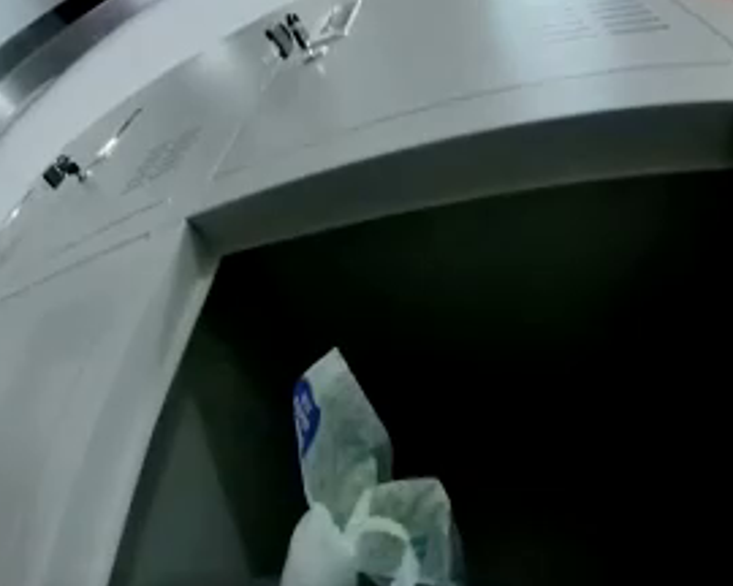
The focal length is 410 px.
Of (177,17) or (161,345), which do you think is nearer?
(161,345)

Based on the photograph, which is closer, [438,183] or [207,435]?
[438,183]

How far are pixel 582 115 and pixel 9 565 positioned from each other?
287 mm

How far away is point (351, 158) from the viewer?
17.8 centimetres

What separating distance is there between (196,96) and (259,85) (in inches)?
4.50

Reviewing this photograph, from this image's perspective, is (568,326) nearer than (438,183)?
No

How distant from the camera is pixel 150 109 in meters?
0.45

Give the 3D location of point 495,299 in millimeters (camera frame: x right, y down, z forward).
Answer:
(69, 2, 216)

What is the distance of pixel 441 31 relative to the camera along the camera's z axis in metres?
0.24

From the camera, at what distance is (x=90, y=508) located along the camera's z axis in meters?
0.12

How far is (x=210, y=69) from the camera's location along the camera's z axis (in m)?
0.44

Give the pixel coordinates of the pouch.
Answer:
(335, 573)

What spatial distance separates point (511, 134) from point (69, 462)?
21.5 centimetres

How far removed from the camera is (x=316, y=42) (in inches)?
12.83

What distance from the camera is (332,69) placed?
267 millimetres

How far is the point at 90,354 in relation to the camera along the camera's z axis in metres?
0.17

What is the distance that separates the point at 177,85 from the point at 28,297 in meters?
0.33

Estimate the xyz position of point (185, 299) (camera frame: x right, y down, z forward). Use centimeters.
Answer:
(-8.8, 0.1, 19.1)
